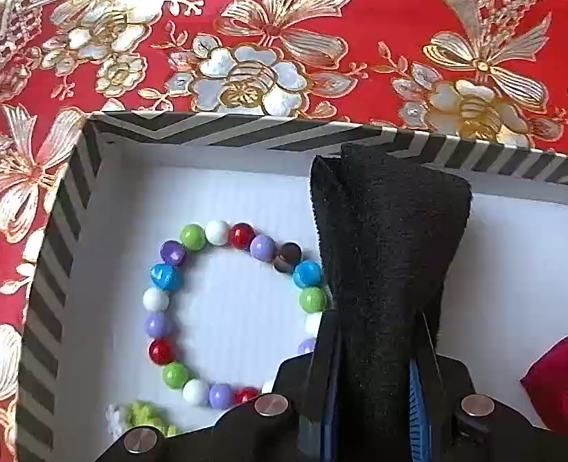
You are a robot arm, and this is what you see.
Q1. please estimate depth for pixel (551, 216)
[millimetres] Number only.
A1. 158

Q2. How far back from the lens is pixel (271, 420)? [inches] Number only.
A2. 3.0

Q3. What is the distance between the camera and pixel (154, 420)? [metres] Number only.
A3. 0.132

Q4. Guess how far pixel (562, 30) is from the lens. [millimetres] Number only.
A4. 181

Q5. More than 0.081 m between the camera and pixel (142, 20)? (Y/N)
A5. Y.

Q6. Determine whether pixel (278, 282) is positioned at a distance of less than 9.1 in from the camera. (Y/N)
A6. Y.

